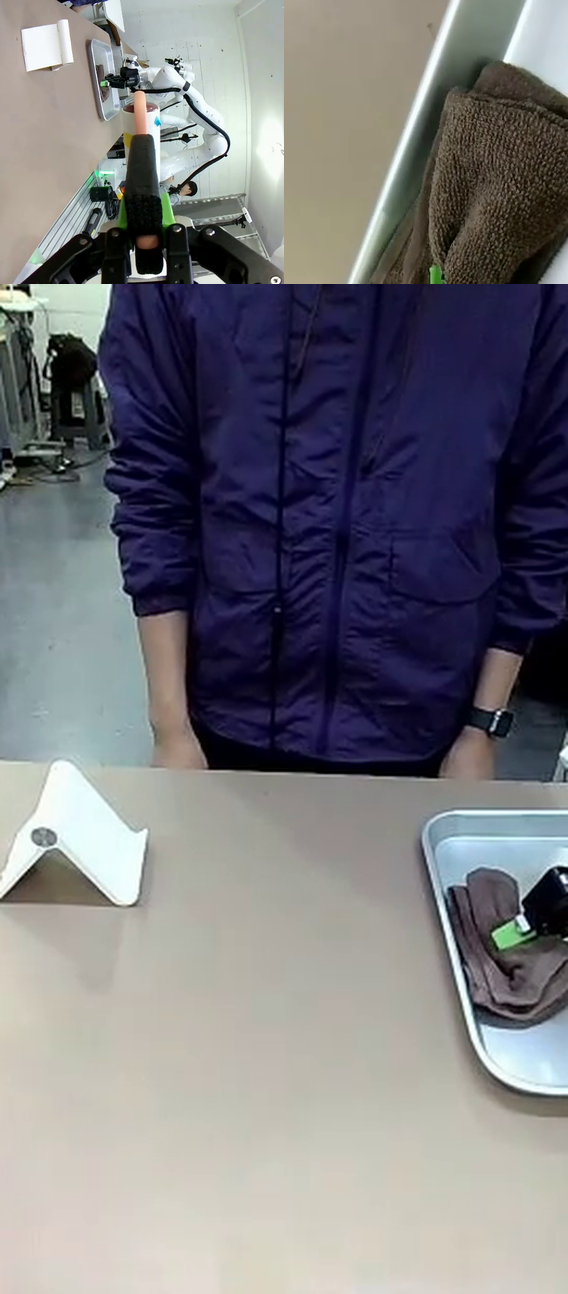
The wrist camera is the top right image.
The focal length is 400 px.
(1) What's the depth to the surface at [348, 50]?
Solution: The depth at the surface at [348, 50] is 9.2 inches.
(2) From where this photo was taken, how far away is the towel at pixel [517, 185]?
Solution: The z-distance from the camera to the towel at pixel [517, 185] is 4.8 inches.
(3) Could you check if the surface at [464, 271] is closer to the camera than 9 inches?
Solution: Yes
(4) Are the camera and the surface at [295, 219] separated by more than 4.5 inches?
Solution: Yes
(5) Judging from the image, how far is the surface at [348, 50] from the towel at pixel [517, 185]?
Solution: As the crow flies, the surface at [348, 50] to the towel at pixel [517, 185] is 6.0 inches.
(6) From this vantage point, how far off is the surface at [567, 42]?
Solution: As far as I can tell, the surface at [567, 42] is 5.5 inches from the camera.
